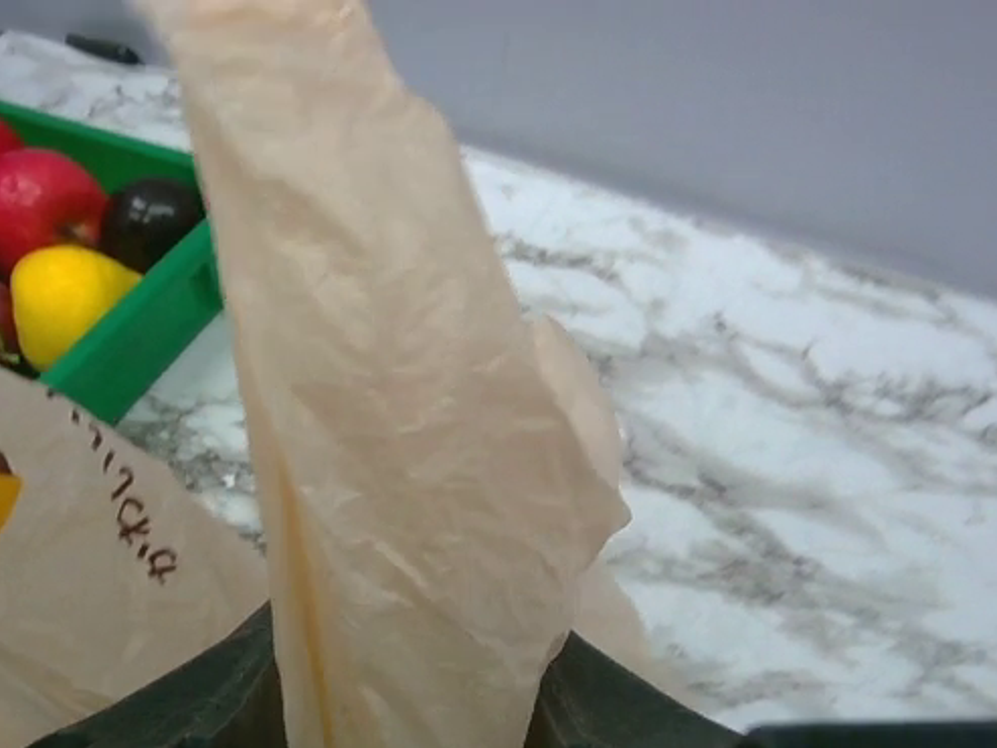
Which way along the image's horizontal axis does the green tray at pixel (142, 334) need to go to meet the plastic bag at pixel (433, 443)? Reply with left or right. Right.
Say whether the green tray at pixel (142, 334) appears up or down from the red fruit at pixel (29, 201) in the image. Down.
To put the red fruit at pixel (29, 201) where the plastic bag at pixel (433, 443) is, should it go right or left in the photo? Right.
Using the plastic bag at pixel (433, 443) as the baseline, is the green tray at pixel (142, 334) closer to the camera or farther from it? Farther.
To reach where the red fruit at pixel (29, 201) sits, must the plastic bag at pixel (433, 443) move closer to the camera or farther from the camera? Farther.
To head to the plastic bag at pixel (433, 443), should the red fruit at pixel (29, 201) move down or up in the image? Down.
